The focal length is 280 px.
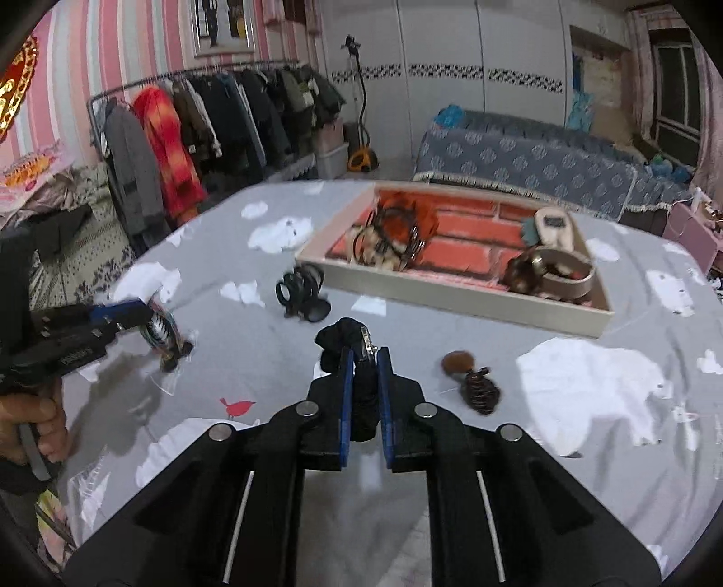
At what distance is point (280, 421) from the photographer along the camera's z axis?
68 millimetres

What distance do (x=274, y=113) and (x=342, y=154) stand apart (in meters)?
1.419

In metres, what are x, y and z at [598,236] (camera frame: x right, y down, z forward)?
(0.380, -0.081, 0.319)

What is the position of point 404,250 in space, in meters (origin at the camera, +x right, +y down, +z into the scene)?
(0.048, -0.040, 0.301)

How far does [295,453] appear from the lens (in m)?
0.056

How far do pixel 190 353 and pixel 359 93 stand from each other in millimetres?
3605

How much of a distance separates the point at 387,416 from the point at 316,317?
19.7cm

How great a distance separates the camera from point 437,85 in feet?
8.284

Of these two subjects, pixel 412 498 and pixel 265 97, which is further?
pixel 265 97

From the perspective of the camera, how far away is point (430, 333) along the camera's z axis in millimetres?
235

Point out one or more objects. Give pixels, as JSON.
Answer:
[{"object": "black scrunchie", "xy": [346, 339]}]

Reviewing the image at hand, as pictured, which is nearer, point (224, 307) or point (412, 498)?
point (412, 498)

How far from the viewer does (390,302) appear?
27.2 cm

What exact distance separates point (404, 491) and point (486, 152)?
1478mm

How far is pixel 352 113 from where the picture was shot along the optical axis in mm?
3033

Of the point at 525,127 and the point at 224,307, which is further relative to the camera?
the point at 525,127

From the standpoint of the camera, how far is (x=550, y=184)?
1.147 m

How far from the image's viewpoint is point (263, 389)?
207mm
